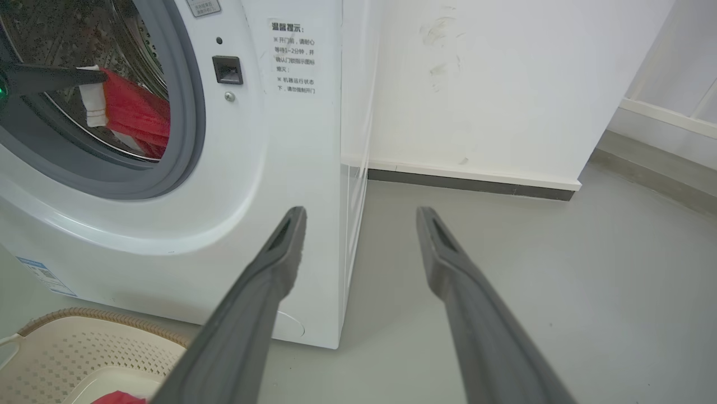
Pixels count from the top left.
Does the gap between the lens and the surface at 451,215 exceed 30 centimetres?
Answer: Yes
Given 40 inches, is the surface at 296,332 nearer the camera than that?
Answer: Yes
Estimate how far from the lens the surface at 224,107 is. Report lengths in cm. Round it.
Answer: 25 centimetres
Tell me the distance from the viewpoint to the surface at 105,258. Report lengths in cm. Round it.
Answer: 41 centimetres
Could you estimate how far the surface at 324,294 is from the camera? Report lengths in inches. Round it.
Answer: 15 inches
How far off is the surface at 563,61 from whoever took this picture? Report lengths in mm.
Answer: 674 millimetres
